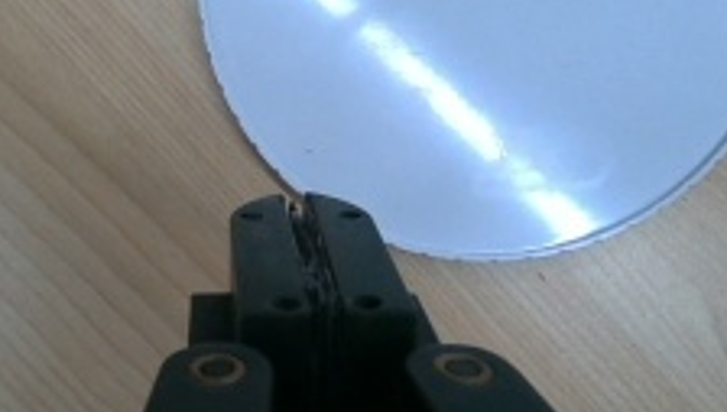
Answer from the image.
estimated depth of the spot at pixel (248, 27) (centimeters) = 20.8
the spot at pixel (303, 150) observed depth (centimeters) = 21.0
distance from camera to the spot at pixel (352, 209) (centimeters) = 12.4
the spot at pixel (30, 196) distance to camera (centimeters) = 21.5
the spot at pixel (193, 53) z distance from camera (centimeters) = 21.7
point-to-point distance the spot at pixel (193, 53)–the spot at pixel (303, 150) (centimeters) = 4.8
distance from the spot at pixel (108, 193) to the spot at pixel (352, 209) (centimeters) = 12.3
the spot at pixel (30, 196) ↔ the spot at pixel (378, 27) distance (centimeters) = 12.2
